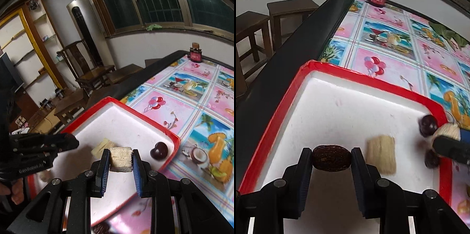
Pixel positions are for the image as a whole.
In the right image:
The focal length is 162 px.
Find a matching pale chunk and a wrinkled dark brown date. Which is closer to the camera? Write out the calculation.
Matching pale chunk: at (382, 154), depth ~ 14.1 cm
Wrinkled dark brown date: at (331, 158), depth ~ 11.5 cm
Depths: 11.5 < 14.1
Answer: wrinkled dark brown date
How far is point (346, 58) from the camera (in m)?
0.261
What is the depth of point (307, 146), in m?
0.168
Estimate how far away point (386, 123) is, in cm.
19.7
